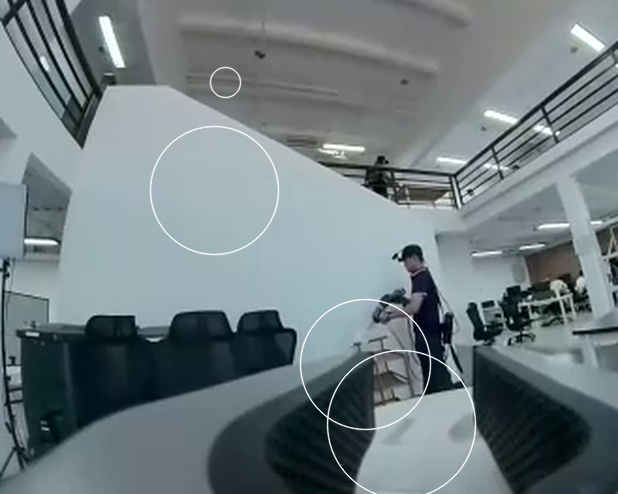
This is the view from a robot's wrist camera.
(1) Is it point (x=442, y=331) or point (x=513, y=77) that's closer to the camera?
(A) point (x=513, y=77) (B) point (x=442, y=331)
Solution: B
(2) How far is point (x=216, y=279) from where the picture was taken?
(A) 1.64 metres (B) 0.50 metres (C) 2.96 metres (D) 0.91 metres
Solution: C
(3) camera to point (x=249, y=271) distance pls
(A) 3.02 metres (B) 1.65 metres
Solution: A
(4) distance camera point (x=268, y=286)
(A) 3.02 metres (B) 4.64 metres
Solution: A
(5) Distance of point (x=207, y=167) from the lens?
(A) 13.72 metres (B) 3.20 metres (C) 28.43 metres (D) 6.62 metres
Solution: B
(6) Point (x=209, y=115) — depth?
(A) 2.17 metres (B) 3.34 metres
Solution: B
